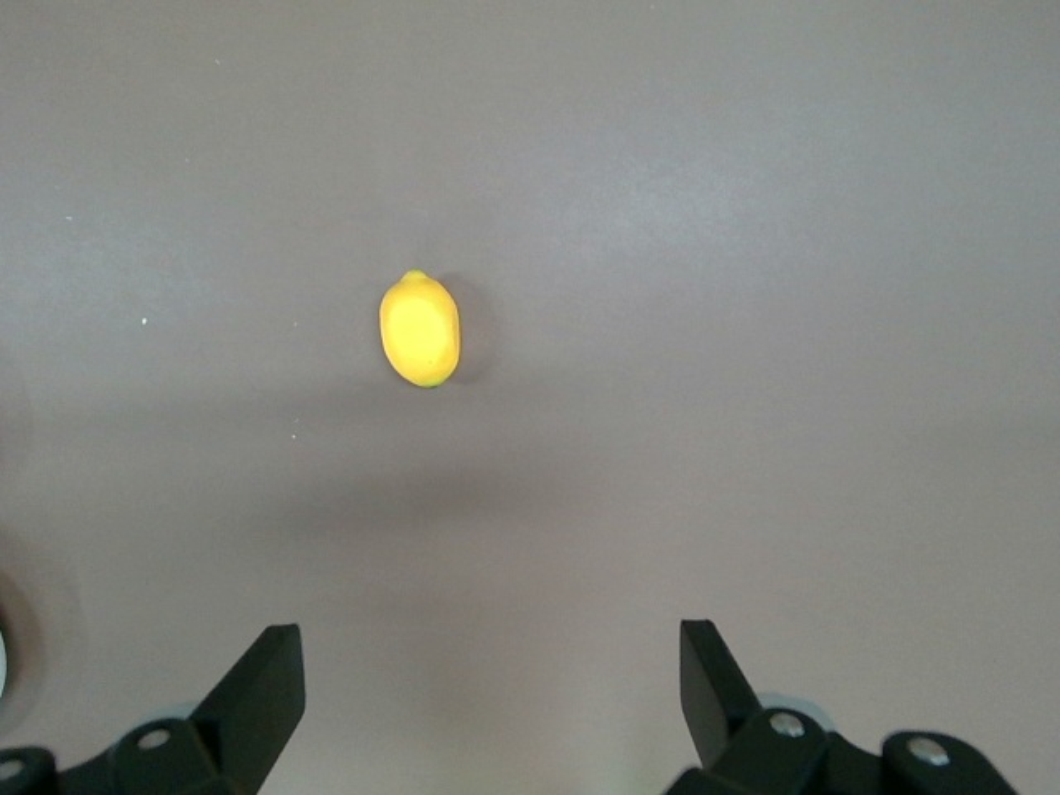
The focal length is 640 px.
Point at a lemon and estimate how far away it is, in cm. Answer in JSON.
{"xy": [418, 310], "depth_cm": 47.9}
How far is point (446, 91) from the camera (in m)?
0.50
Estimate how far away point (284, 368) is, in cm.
54.8
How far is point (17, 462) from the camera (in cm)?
57.1
